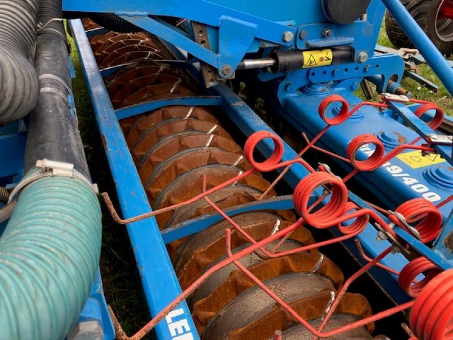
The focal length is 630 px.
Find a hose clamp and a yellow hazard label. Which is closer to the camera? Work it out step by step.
Hose clamp: pixel (52, 171), depth ≈ 109.6 cm
Yellow hazard label: pixel (420, 159), depth ≈ 190.8 cm
Depths: 109.6 < 190.8
Closer to the camera: hose clamp
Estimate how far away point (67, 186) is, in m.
1.074
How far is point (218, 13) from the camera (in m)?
1.863
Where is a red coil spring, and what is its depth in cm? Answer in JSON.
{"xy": [329, 207], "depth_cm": 126.7}
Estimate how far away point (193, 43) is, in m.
1.862
